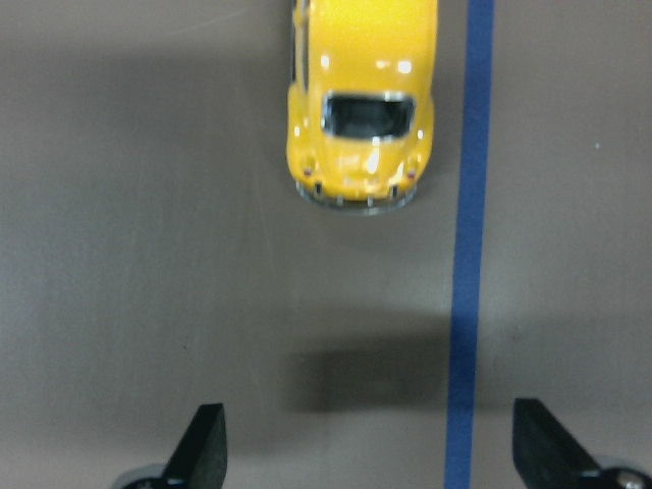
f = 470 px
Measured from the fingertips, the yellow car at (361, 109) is 10.0 cm away.
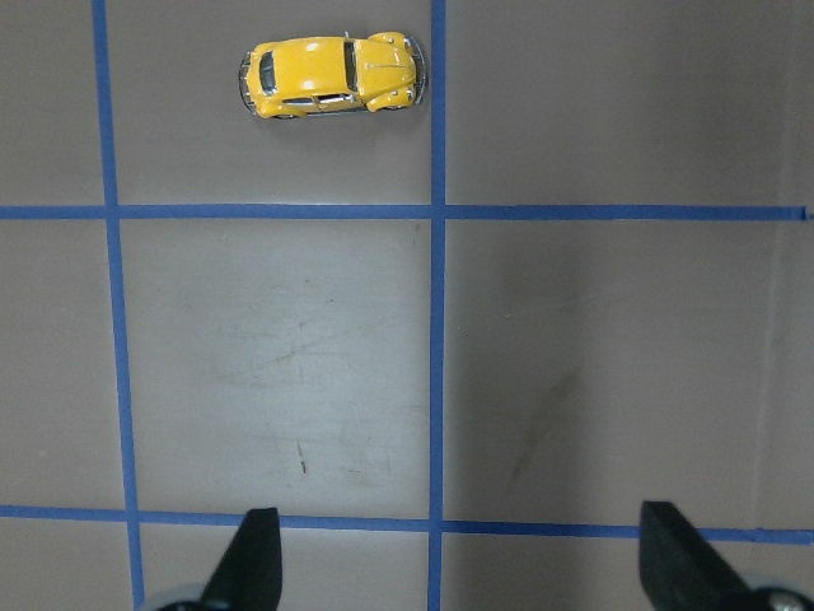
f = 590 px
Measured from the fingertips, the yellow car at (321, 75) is 30.8 cm away.
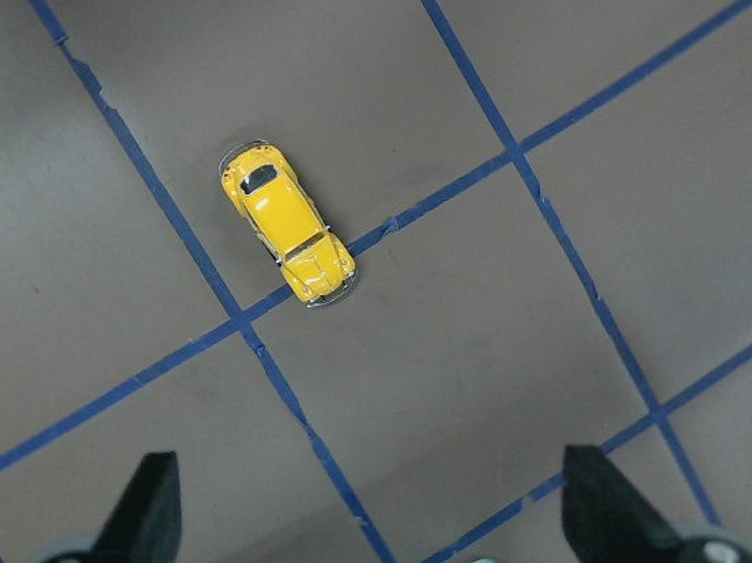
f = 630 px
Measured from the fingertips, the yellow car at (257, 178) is 28.6 cm away.
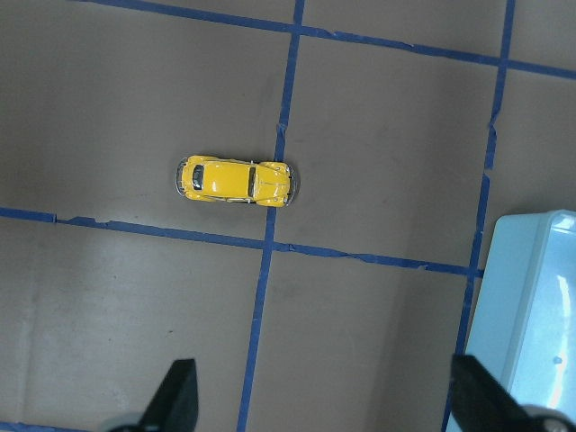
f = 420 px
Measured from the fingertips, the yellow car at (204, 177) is 29.9 cm away.
